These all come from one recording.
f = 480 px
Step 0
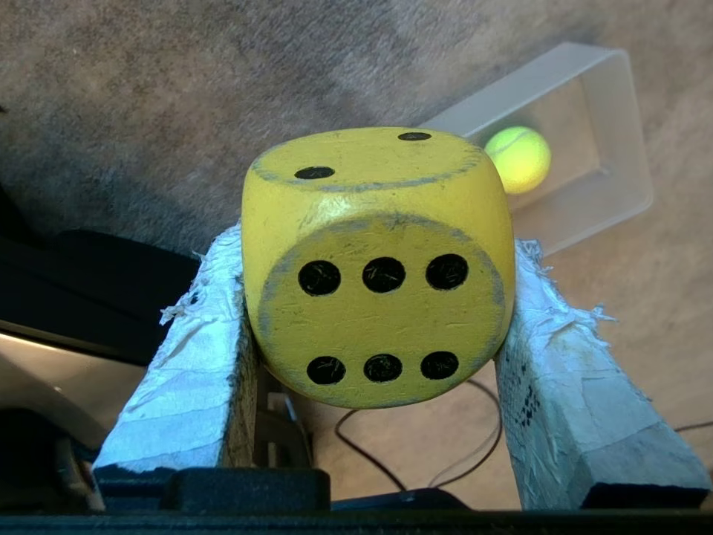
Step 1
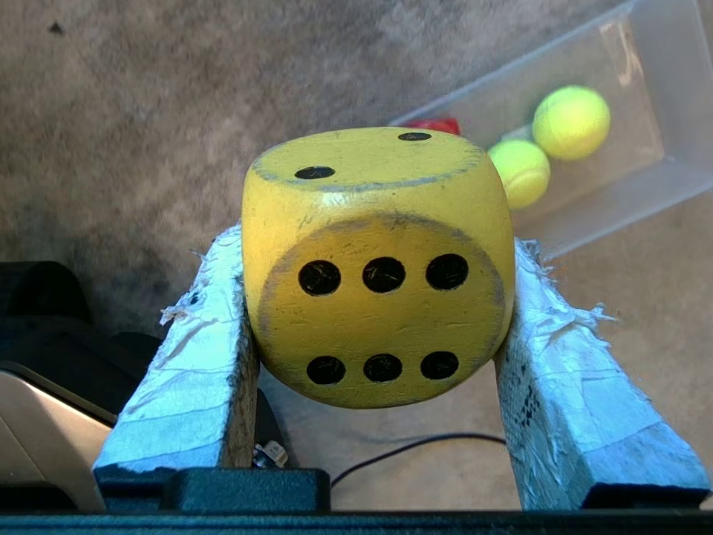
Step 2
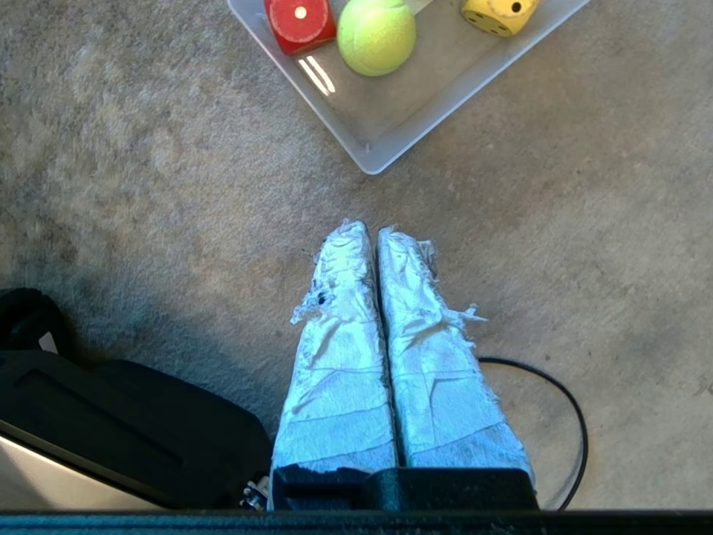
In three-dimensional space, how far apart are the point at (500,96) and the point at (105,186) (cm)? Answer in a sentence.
The distance separating the point at (500,96) and the point at (105,186) is roughly 39.2 centimetres.
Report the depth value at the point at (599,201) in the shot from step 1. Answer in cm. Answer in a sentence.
The distance between the lens and the point at (599,201) in the shot from step 1 is 49.9 centimetres.
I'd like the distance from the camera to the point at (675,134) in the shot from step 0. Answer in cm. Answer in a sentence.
Looking through the camera, the point at (675,134) in the shot from step 0 is about 53.7 centimetres away.
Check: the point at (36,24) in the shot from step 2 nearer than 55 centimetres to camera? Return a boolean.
True
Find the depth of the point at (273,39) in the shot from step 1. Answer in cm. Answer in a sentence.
The distance between the lens and the point at (273,39) in the shot from step 1 is 45.6 centimetres.
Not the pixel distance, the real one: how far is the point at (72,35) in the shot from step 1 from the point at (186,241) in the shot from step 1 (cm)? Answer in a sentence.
The straight-line distance between the point at (72,35) in the shot from step 1 and the point at (186,241) in the shot from step 1 is 22.6 centimetres.
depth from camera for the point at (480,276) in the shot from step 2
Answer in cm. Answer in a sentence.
Seen from the camera, the point at (480,276) in the shot from step 2 lies at a depth of 51.3 centimetres.
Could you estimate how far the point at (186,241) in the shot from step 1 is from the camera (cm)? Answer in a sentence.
From where the picture was taken, the point at (186,241) in the shot from step 1 is about 51.8 centimetres away.
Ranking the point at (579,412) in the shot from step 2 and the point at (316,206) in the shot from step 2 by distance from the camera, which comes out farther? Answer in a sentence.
Between the point at (579,412) in the shot from step 2 and the point at (316,206) in the shot from step 2, the greater distance from the camera belongs to the point at (579,412) in the shot from step 2.
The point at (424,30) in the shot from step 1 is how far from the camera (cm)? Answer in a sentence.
Seen from the camera, the point at (424,30) in the shot from step 1 lies at a depth of 45.7 centimetres.
